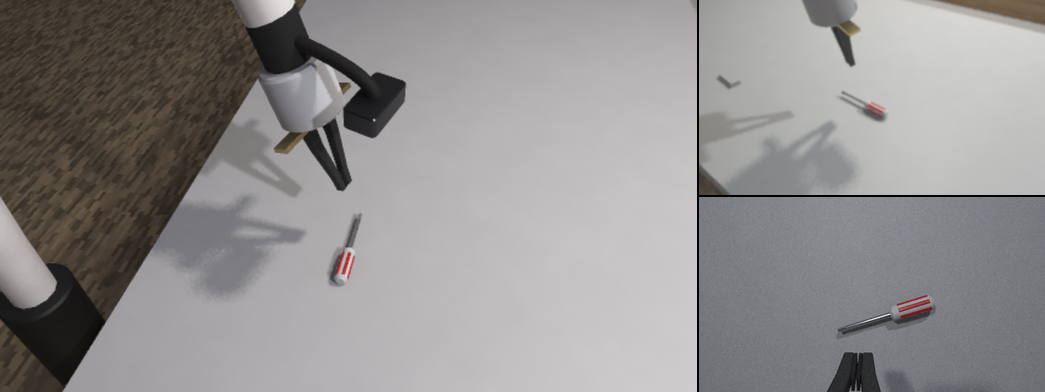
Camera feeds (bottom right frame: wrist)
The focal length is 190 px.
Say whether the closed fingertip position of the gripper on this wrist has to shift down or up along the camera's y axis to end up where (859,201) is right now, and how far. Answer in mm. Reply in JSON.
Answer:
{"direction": "up", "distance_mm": 151}

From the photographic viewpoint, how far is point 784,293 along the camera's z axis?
232 millimetres

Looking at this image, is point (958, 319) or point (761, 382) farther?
point (761, 382)

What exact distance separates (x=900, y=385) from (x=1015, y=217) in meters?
0.229

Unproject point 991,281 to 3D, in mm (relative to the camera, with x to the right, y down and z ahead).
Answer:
(134, -15, 213)

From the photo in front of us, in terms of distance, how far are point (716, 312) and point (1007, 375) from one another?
36.1cm

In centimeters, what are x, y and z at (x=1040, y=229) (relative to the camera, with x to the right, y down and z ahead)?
(18.0, -6.9, 20.4)

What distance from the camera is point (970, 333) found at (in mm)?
220

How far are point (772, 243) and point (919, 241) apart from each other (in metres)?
0.172

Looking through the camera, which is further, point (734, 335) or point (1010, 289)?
point (734, 335)

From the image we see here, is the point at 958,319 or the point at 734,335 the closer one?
the point at 958,319

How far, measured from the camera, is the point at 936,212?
210 millimetres

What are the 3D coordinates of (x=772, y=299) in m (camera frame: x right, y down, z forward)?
(-0.122, 0.006, 0.234)

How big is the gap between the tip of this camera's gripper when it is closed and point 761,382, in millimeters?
186

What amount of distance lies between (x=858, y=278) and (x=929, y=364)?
13.3cm

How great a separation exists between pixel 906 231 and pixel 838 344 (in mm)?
157

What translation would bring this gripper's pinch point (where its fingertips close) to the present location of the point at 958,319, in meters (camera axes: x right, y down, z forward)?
(0.109, -0.017, 0.085)

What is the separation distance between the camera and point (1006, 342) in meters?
0.218

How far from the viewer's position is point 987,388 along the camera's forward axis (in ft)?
0.736

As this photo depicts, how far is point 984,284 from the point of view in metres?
0.213

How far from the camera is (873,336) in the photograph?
22.9cm

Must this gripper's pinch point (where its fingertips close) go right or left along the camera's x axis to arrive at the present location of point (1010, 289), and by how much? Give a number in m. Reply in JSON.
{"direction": "right", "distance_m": 0.164}

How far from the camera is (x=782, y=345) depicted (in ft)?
0.783

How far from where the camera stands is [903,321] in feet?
0.736

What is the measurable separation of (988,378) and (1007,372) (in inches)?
0.85
